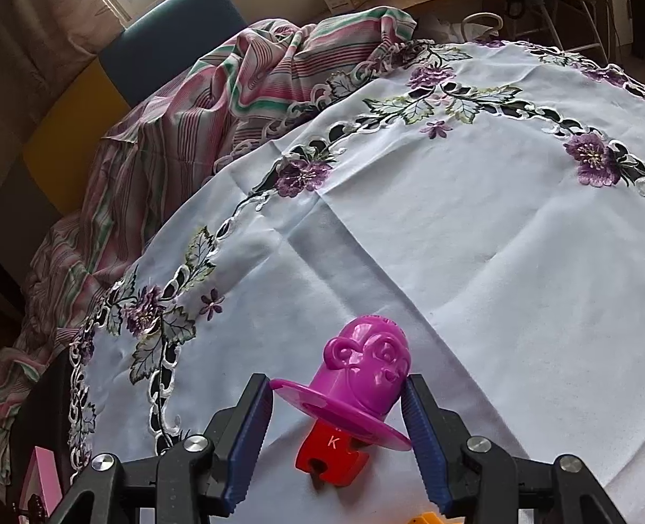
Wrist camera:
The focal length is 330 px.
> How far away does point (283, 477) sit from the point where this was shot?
0.163 m
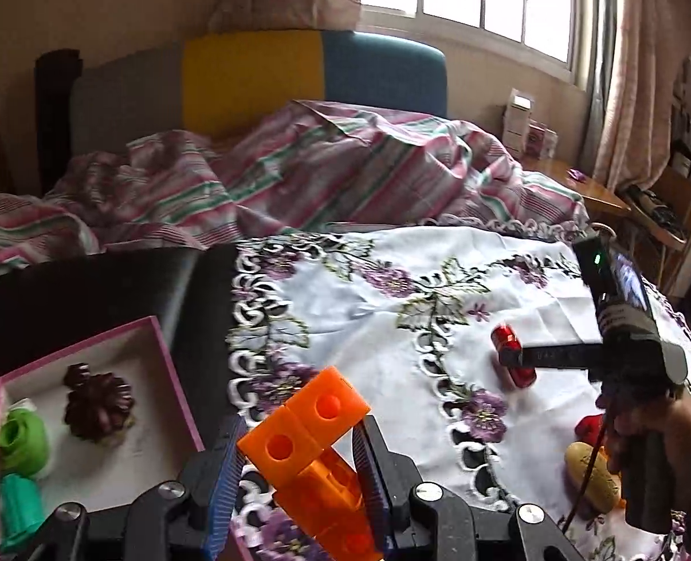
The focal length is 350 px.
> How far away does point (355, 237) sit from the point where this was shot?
0.498 m
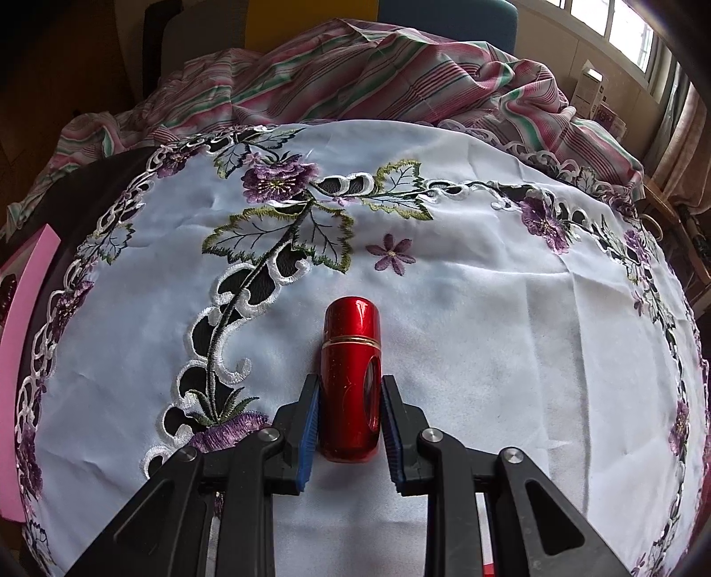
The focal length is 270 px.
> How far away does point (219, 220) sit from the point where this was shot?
0.162 m
